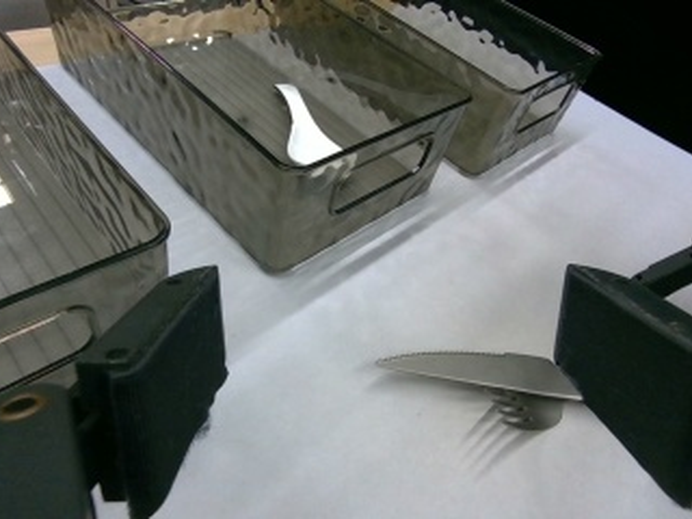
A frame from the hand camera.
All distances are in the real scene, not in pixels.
est. distance the spot at (593, 334) to the spot at (22, 258): 25.2 cm
sensor-to-spot at (217, 481) distance: 18.7 cm
the spot at (593, 334) z-depth: 8.6 cm
more distant of the spot at (310, 70) / the spot at (22, 258): the spot at (310, 70)
the spot at (504, 383) distance to camera: 23.2 cm
viewer distance to the spot at (284, 37): 38.4 cm
